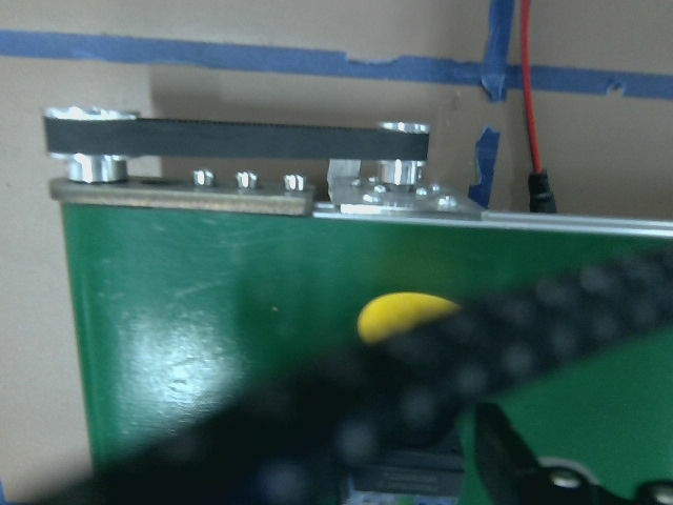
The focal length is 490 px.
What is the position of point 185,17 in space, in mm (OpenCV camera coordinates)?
(-61, -95, 195)

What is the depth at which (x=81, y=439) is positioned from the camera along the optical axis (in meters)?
0.254

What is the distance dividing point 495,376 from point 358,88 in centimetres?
12.6

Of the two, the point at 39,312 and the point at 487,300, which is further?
the point at 39,312

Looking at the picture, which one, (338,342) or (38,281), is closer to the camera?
(338,342)

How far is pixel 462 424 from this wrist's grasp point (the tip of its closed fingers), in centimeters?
2.8

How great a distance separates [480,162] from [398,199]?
7.0 cm

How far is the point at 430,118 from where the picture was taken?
0.685ft

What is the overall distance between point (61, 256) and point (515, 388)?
20.2 centimetres

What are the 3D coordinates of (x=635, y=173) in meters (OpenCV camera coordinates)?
(0.133, -0.037, 0.218)

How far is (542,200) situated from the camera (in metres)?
0.216

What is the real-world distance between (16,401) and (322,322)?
187 millimetres

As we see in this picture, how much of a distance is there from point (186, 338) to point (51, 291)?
0.109 m

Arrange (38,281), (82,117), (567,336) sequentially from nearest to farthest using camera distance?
1. (82,117)
2. (567,336)
3. (38,281)

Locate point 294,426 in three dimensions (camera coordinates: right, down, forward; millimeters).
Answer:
(-13, 52, 146)

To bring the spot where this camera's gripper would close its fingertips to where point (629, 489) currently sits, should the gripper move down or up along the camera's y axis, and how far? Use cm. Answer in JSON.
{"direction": "down", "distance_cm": 3.2}

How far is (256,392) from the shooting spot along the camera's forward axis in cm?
16.5

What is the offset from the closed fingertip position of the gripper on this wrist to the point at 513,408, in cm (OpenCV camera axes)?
(4.9, -0.3, 1.0)

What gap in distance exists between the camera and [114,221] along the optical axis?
5.86 inches

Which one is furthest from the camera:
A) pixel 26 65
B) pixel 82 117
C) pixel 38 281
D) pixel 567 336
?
pixel 38 281

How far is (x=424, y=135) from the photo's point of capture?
17.4 cm

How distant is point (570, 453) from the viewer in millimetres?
120

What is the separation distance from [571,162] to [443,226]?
101 millimetres

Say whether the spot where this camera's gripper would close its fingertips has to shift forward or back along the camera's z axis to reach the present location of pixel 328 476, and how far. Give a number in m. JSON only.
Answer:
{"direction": "back", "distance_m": 0.020}

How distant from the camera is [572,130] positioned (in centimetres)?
21.2

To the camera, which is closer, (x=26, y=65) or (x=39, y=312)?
(x=26, y=65)

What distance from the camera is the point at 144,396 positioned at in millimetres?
168
